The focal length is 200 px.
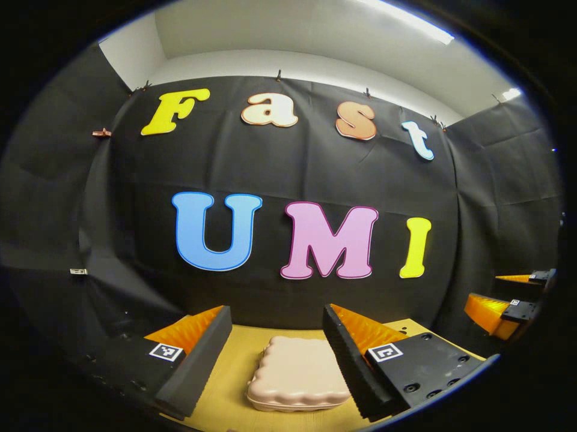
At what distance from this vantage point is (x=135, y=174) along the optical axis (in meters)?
0.632

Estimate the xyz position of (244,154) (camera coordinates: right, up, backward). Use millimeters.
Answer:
(-167, 267, -695)

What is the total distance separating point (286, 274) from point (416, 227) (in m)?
0.627

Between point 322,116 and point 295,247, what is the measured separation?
65.6 centimetres

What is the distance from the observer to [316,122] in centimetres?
75.4

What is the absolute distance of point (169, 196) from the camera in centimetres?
64.6

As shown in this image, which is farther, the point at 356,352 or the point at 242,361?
the point at 242,361

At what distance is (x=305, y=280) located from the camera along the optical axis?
0.699m

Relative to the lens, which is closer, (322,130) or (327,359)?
(327,359)

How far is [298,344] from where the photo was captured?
1.437 ft

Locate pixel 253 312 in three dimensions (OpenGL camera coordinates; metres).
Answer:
(-0.140, -0.452, -0.700)

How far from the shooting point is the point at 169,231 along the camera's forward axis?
0.644 m

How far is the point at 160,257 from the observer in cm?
63.9

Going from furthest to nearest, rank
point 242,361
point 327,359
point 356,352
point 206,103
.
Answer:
1. point 206,103
2. point 242,361
3. point 327,359
4. point 356,352

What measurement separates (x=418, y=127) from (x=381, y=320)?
1.210 metres

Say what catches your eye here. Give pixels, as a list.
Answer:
- small pink suitcase [296,375]
- wooden table [227,366]

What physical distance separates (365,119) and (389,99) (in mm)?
426

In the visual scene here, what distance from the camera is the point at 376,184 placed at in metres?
0.755
